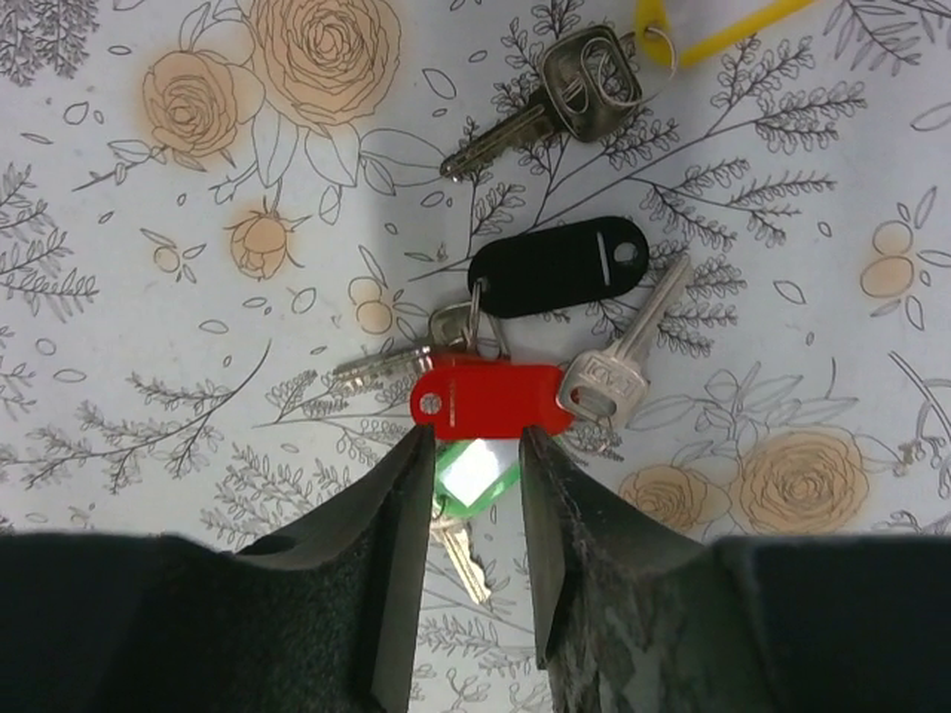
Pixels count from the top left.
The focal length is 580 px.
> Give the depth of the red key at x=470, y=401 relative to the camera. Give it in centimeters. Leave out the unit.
16.7
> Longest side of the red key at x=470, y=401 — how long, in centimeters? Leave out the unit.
4.1
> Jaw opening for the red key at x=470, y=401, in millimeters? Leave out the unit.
21
